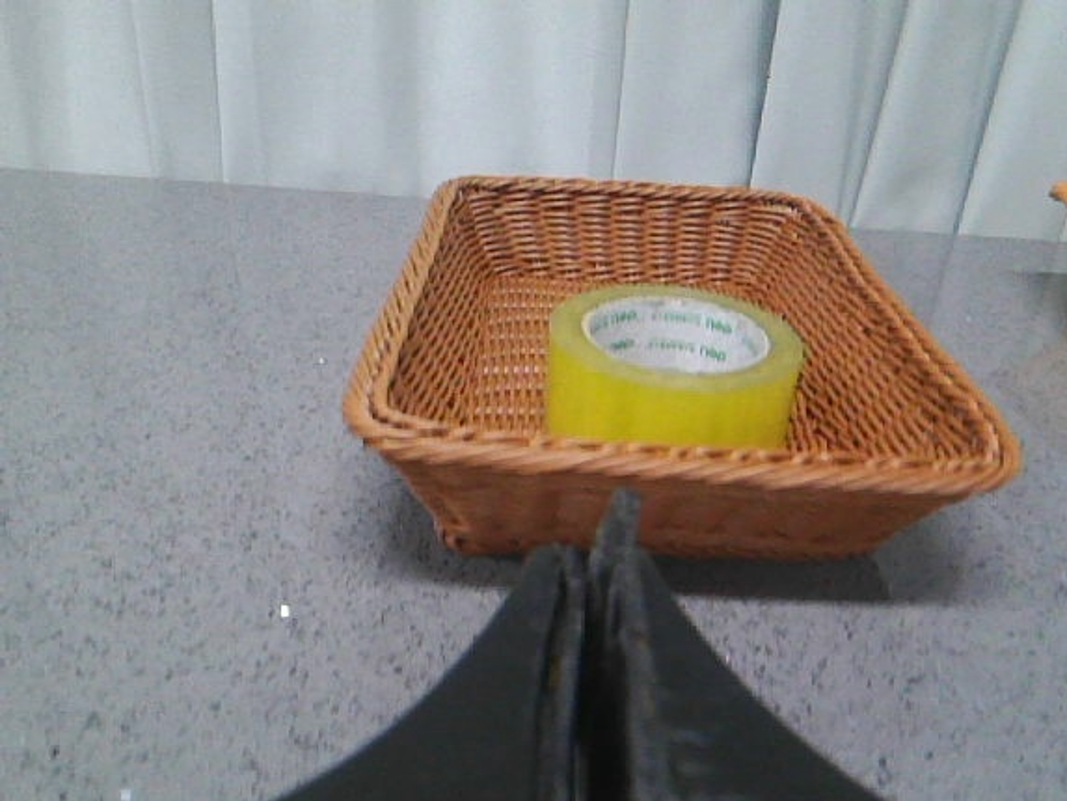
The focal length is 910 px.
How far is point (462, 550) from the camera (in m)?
0.34
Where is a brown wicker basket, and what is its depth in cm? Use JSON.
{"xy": [464, 438], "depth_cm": 29.6}
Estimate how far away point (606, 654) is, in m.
0.09
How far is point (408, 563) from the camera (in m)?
0.34
